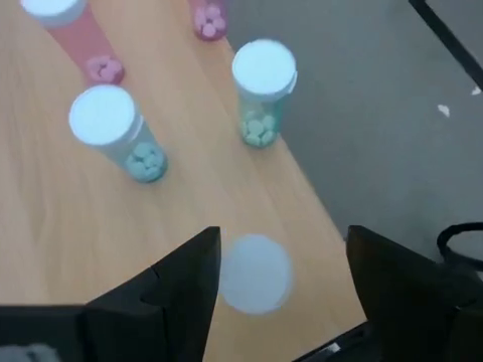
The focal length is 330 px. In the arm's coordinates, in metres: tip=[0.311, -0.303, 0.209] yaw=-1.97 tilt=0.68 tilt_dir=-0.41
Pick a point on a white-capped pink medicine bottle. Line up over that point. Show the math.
White-capped pink medicine bottle: at (63, 15)
Going straight down, the gripper lands at: (270, 258)
Gap right in the picture: about -0.094 m
Gap up in the picture: about 0.098 m
Picture right, in the arm's axes = (cos(yaw), sin(yaw)) = (cos(-1.97), sin(-1.97)) = (-0.389, -0.921)
Picture up, in the arm's axes = (-sin(yaw), cos(yaw)) = (0.921, -0.389)
Move = gap right * picture right + gap up * picture up = -0.094 * (-0.389, -0.921) + 0.098 * (0.921, -0.389) = (0.127, 0.048) m
New position = tip + move = (0.311, -0.303) + (0.127, 0.048) = (0.438, -0.255) m
Distance to move = sqrt(0.127^2 + 0.048^2) = 0.136 m
Already lined up (within 0.02 m)? 0.136 >= 0.02, so no
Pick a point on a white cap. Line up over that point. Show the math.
White cap: at (265, 73)
Going straight down, the gripper lands at: (270, 258)
Gap right in the picture: about -0.006 m
Gap up in the picture: about 0.068 m
Picture right, in the arm's axes = (cos(yaw), sin(yaw)) = (cos(-1.97), sin(-1.97)) = (-0.389, -0.921)
Picture up, in the arm's axes = (-sin(yaw), cos(yaw)) = (0.921, -0.389)
Move = gap right * picture right + gap up * picture up = -0.006 * (-0.389, -0.921) + 0.068 * (0.921, -0.389) = (0.065, -0.021) m
New position = tip + move = (0.311, -0.303) + (0.065, -0.021) = (0.376, -0.324) m
Distance to move = sqrt(0.065^2 + (-0.021)^2) = 0.068 m
Already lined up (within 0.02 m)? 0.068 >= 0.02, so no
